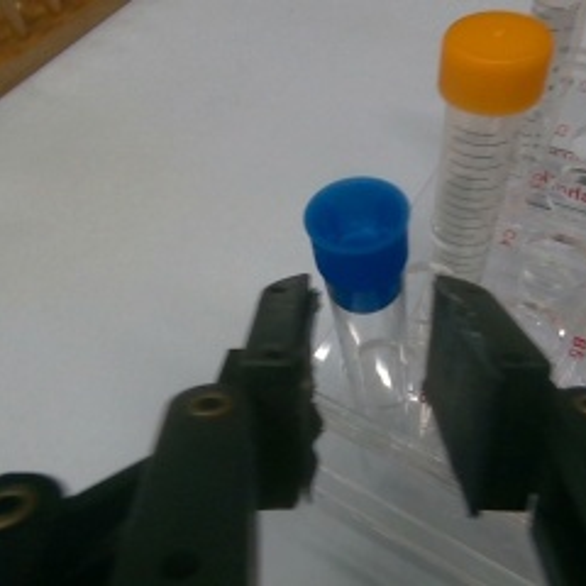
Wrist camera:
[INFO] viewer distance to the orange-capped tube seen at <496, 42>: 0.099 m
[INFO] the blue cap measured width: 0.014 m
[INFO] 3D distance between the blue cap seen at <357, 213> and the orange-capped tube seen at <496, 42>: 0.047 m
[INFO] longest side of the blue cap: 0.021 m
